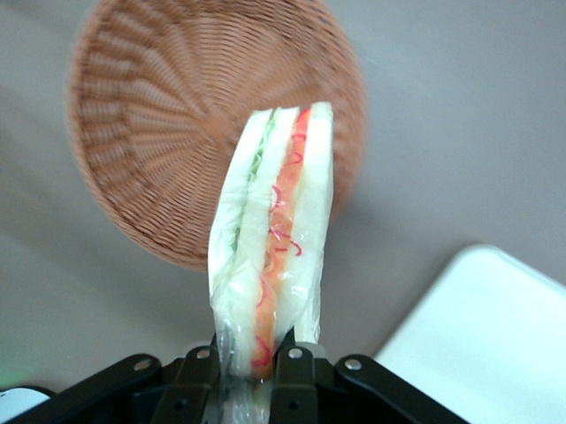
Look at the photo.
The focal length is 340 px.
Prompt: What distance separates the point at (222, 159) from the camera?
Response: Around 37.3 cm.

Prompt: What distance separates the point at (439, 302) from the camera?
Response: Around 38.6 cm.

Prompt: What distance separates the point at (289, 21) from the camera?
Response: Around 30.7 cm.

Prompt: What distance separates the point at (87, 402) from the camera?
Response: Around 9.2 cm.

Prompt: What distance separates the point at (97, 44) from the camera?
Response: Around 32.5 cm.

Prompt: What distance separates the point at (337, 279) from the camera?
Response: Around 40.0 cm.

